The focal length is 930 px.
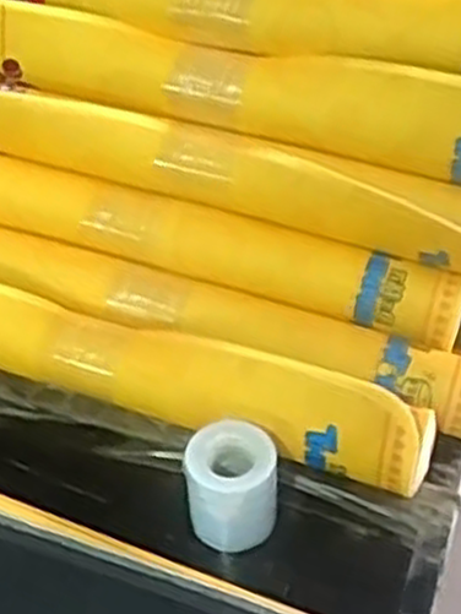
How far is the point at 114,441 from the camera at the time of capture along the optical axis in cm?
69.3

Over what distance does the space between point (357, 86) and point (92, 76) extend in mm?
222

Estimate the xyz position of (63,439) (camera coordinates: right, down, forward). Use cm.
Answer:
(-12.6, 9.9, 69.9)

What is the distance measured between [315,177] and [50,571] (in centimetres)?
32.4

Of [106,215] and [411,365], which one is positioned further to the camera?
[106,215]

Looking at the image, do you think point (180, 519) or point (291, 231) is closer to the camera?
point (180, 519)

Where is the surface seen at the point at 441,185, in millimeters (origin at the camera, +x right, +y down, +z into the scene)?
(151, -87, 661)

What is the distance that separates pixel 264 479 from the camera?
0.58 metres

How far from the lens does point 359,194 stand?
649mm

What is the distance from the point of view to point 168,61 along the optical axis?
732 mm

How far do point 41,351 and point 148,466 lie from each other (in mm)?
120

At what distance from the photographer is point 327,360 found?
68.6cm

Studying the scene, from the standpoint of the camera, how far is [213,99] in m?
0.72

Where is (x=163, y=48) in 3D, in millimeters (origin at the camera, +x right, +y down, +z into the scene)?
(-53, -206, 733)

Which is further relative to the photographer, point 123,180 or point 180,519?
point 123,180

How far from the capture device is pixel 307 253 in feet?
2.30

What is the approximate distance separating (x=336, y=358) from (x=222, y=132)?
0.19 meters

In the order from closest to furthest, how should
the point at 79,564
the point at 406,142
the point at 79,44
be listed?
the point at 79,564
the point at 406,142
the point at 79,44

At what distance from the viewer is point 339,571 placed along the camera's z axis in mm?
631

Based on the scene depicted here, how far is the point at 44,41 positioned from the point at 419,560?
487 millimetres

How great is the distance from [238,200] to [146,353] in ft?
0.47

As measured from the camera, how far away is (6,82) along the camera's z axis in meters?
0.78

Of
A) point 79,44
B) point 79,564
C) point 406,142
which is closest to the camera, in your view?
point 79,564
